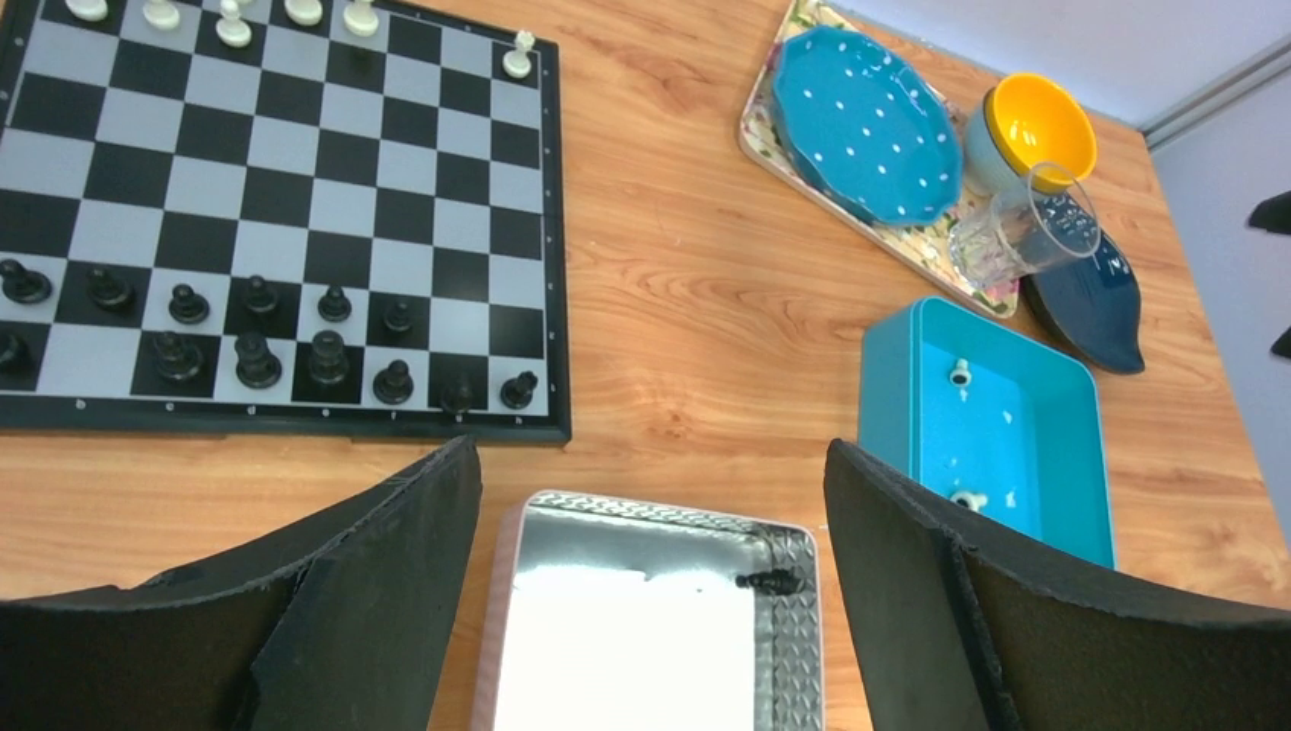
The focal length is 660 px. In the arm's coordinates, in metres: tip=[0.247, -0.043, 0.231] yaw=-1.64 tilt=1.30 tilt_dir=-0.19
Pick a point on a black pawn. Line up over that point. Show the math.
Black pawn: pixel (392, 384)
Spot straight below the gripper: (483, 552)
Offset right in the image ≈ -0.056 m
Offset up in the image ≈ 0.077 m
Image right, in the arm's axes = (cos(yaw), sin(yaw)) = (cos(-1.64), sin(-1.64)) = (-0.069, -0.998)
Image up, in the arm's axes = (-sin(yaw), cos(yaw)) = (0.998, -0.069)
Move = offset right × image right + offset up × image up = -0.056 × (-0.069, -0.998) + 0.077 × (0.998, -0.069) = (0.081, 0.051) m
Goal = tip + move = (0.247, -0.043) + (0.081, 0.051) = (0.328, 0.008) m
Length of the move = √(0.081² + 0.051²) = 0.096 m
Already lined up (within 0.02 m)? 0.096 ≥ 0.02, so no
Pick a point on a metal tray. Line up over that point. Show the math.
Metal tray: pixel (634, 646)
Spot straight below the gripper: (483, 552)
Offset right in the image ≈ 0.087 m
Offset up in the image ≈ -0.045 m
Image right, in the arm's axes = (cos(yaw), sin(yaw)) = (cos(-1.64), sin(-1.64)) = (-0.069, -0.998)
Image up, in the arm's axes = (-sin(yaw), cos(yaw)) = (0.998, -0.069)
Move = offset right × image right + offset up × image up = 0.087 × (-0.069, -0.998) + (-0.045) × (0.998, -0.069) = (-0.051, -0.084) m
Goal = tip + move = (0.247, -0.043) + (-0.051, -0.084) = (0.196, -0.127) m
Length of the move = √((-0.051)² + (-0.084)²) = 0.098 m
Already lined up (within 0.02 m)? 0.098 ≥ 0.02, so no
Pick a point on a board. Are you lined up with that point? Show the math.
Board: pixel (320, 159)
Spot straight below the gripper: (483, 552)
Offset right in the image ≈ -0.112 m
Offset up in the image ≈ 0.202 m
Image right, in the arm's axes = (cos(yaw), sin(yaw)) = (cos(-1.64), sin(-1.64)) = (-0.069, -0.998)
Image up, in the arm's axes = (-sin(yaw), cos(yaw)) = (0.998, -0.069)
Move = offset right × image right + offset up × image up = -0.112 × (-0.069, -0.998) + 0.202 × (0.998, -0.069) = (0.209, 0.098) m
Goal = tip + move = (0.247, -0.043) + (0.209, 0.098) = (0.456, 0.055) m
Length of the move = √(0.209² + 0.098²) = 0.231 m
Lined up (within 0.02 m)? 0.231 ≥ 0.02, so no
